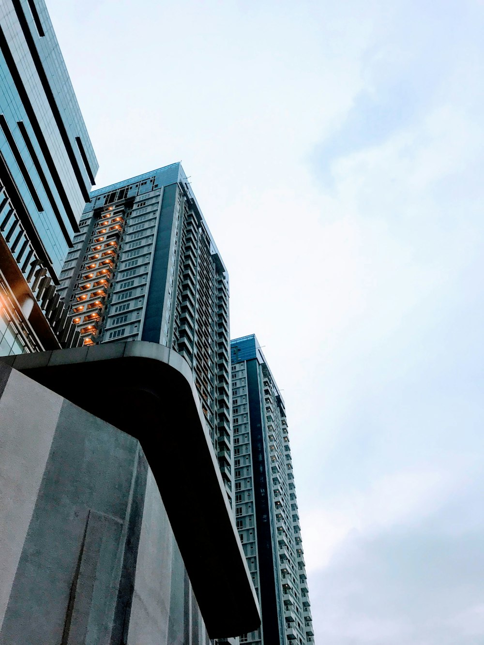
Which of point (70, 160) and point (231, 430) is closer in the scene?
point (70, 160)

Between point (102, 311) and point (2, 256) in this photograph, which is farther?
point (102, 311)

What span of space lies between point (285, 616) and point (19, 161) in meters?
71.2

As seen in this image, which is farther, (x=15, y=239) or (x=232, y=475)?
(x=232, y=475)

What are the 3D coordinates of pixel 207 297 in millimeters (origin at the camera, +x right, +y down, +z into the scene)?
(-5415, -3938, 77188)

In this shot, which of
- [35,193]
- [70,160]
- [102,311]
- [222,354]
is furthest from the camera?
[222,354]

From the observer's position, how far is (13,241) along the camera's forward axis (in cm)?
3459

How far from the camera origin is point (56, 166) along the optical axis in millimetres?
47156

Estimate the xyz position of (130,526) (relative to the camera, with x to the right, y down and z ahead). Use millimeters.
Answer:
(-2617, 4791, 11570)

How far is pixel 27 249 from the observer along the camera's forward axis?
3672 cm

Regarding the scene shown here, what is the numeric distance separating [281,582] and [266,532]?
7.52 m

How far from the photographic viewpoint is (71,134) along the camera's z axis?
171ft

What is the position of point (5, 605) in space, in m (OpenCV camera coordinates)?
(-4.15, 4.96, 8.66)

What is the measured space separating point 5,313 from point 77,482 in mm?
15975

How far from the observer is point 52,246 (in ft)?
152

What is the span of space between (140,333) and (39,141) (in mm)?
21993

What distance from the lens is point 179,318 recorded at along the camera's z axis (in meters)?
63.9

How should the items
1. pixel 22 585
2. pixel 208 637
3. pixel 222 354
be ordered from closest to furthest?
pixel 22 585
pixel 208 637
pixel 222 354

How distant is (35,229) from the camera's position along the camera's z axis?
41.1m

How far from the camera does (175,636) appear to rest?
14430 mm

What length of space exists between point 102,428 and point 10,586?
154 inches

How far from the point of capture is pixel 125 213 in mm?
77812

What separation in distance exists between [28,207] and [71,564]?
3721 cm
